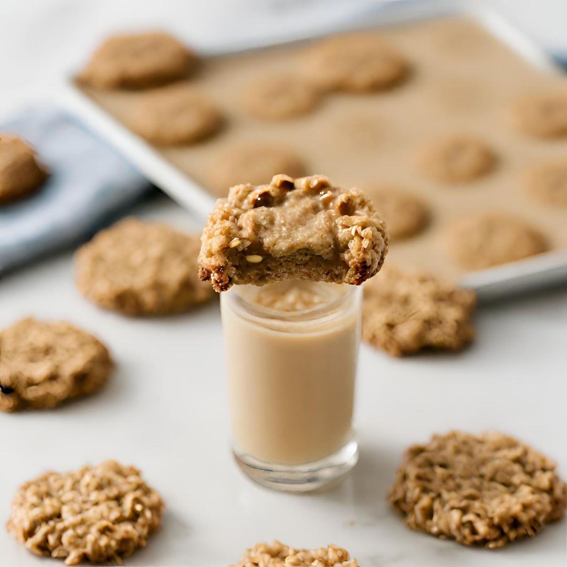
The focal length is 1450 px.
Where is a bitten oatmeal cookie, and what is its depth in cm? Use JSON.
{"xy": [292, 234], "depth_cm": 50.6}
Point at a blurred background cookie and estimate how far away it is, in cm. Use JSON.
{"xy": [138, 62], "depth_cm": 81.0}
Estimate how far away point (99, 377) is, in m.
0.615
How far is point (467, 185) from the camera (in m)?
0.731
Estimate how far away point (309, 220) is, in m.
0.513
